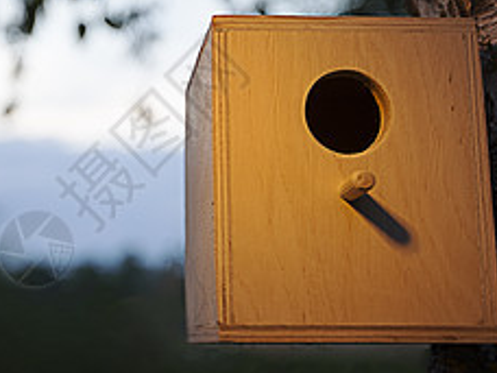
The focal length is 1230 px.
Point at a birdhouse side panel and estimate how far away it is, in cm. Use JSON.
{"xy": [201, 203], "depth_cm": 70.3}
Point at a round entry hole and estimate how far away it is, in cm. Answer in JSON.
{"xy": [345, 112], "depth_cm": 78.7}
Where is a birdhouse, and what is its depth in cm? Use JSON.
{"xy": [338, 182], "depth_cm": 63.1}
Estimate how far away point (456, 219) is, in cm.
63.3
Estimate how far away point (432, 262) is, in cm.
62.6
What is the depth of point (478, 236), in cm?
63.1
